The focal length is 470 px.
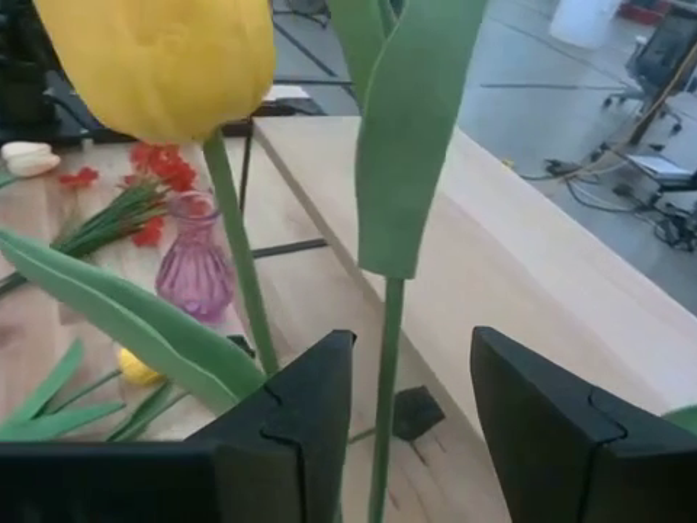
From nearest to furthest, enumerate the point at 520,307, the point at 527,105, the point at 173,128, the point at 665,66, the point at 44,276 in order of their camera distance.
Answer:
1. the point at 173,128
2. the point at 44,276
3. the point at 520,307
4. the point at 665,66
5. the point at 527,105

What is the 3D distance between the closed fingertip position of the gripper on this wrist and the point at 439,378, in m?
0.12

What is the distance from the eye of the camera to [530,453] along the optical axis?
0.07 meters

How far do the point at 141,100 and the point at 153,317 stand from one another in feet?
0.19

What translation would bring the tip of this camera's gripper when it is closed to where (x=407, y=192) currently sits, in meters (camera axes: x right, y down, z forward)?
(-0.003, -0.033, -0.014)

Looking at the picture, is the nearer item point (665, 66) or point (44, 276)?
point (44, 276)

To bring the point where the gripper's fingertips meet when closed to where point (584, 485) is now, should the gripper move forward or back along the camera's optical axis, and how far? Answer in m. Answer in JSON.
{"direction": "back", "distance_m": 0.049}

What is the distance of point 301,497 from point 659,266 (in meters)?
2.72

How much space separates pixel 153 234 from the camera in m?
0.46

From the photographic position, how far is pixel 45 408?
31.6 centimetres

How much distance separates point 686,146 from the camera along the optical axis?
3136 mm

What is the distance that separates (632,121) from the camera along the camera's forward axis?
3351 mm

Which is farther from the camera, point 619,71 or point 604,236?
point 619,71

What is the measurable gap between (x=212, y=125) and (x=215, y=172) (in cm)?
1.5

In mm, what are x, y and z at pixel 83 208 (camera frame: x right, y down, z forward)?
(-267, -53, 484)

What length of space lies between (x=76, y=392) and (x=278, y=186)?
0.33 metres

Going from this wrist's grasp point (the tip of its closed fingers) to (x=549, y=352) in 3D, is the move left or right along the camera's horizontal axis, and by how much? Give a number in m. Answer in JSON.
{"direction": "right", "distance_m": 0.092}

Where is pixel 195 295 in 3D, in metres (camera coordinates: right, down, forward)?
(-0.119, 0.026, 0.371)

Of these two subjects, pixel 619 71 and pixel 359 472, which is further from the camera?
pixel 619 71

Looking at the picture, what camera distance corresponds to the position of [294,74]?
3263 millimetres

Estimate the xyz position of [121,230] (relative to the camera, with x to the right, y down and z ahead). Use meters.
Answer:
(-0.216, -0.030, 0.456)

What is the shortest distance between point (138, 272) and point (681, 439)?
1.445 ft

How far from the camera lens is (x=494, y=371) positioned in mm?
89

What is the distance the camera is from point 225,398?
113mm

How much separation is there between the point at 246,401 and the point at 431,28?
0.230ft

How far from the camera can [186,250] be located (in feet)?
1.19

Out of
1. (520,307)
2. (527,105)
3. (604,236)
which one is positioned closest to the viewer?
(520,307)
